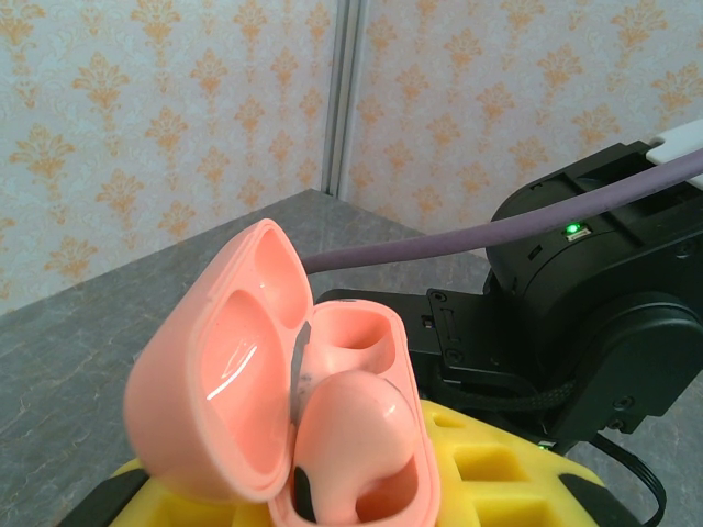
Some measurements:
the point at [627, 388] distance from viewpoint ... 13 cm
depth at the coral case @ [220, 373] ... 6 cm
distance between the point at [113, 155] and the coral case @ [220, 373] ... 52 cm
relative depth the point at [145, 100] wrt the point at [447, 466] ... 43 cm
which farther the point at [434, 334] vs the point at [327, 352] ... The point at [434, 334]
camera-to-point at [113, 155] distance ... 49 cm
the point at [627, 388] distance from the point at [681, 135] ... 10 cm
